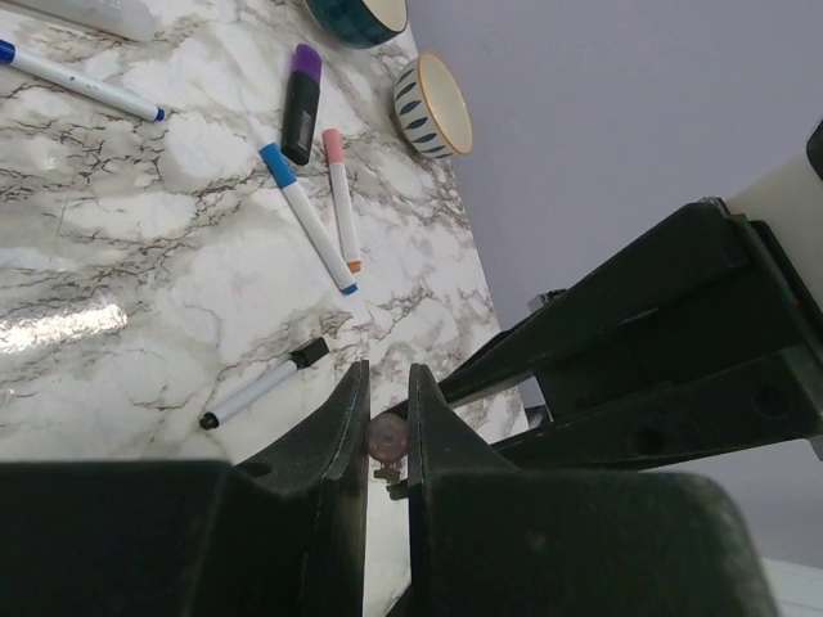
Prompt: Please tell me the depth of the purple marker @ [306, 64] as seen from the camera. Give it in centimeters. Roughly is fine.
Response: Around 40 centimeters.

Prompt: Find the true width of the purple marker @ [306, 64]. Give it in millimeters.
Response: That'd be about 25 millimeters.

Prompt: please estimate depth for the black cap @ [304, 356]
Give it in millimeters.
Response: About 328 millimeters.

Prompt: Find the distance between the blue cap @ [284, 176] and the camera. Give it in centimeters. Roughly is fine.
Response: It's roughly 36 centimeters from the lens.

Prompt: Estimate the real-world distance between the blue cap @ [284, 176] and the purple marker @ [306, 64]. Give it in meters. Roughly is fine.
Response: Somewhere around 0.11 meters.

